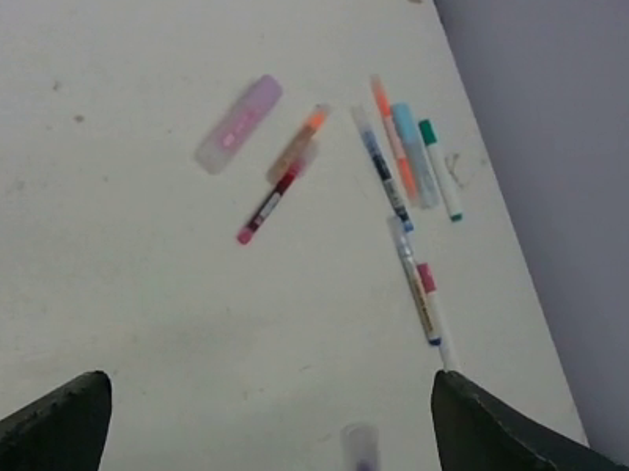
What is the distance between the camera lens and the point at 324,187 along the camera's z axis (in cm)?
57.9

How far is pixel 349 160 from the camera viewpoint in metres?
0.614

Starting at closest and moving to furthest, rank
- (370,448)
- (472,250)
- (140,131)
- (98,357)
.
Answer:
(98,357) < (140,131) < (370,448) < (472,250)

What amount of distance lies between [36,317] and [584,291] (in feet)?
2.139

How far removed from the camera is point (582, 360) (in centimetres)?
78.0

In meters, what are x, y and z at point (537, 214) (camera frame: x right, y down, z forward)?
(0.293, -0.027, 0.813)

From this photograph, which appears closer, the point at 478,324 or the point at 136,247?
the point at 136,247

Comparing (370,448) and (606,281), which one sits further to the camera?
(606,281)

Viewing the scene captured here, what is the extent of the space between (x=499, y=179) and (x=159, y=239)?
546mm

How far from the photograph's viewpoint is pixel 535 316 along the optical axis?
2.442ft

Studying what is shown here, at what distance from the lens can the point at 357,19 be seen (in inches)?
27.71

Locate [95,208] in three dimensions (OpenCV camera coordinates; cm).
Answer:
(-15.1, -1.9, 42.3)

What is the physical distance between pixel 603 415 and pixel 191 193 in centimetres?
60.4

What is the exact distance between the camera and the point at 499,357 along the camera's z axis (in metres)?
0.670

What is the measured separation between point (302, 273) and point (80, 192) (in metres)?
0.193

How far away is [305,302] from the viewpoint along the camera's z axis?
51.6cm

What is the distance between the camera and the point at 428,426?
1.844 feet

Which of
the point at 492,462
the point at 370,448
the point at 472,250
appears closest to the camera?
the point at 492,462

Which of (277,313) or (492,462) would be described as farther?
(277,313)

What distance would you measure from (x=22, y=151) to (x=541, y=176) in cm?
63.2

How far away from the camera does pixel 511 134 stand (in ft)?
2.726

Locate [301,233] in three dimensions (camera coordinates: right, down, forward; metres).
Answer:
(-0.012, -0.001, 0.540)

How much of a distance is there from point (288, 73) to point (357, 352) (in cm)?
27.4
